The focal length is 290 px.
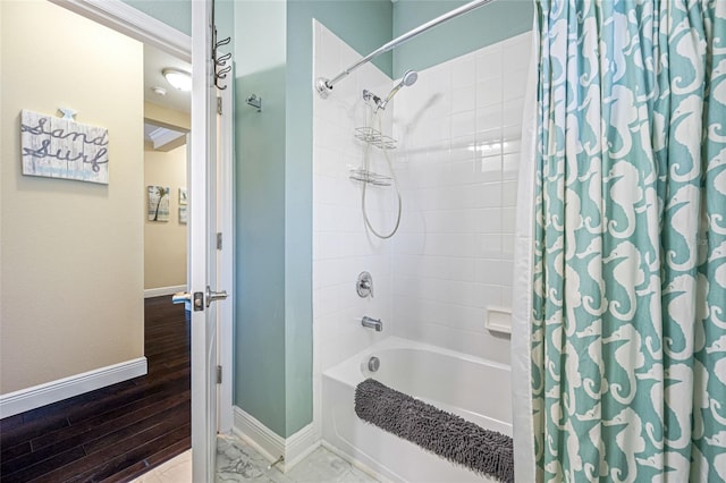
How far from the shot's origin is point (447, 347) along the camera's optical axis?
6.09 ft

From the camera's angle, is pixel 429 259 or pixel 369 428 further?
pixel 429 259

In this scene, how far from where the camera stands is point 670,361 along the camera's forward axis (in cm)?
68

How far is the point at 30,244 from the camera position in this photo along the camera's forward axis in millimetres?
1789

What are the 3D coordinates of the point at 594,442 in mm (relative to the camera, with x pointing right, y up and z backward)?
(578, -502, -728)

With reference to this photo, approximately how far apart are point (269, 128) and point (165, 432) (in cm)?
173

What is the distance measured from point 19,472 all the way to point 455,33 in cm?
318

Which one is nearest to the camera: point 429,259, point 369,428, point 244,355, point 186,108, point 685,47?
point 685,47

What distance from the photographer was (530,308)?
32.8 inches

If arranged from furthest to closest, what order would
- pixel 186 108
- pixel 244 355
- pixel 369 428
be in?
pixel 186 108, pixel 244 355, pixel 369 428

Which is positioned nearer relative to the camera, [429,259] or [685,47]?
[685,47]

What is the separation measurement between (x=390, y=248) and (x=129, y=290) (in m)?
1.99

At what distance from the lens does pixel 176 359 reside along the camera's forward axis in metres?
2.46

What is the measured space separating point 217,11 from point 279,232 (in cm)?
123

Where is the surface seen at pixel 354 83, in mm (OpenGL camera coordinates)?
(-51, 942, -1738)

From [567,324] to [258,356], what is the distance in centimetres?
138

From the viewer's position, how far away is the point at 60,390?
1.87 meters

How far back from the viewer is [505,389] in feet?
5.19

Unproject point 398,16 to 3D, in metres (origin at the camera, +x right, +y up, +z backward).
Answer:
(0.25, 1.57, -2.04)

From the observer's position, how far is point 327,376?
1.54 m

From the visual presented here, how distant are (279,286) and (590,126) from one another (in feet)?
4.25

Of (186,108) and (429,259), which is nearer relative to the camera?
(429,259)

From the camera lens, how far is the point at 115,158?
213 cm
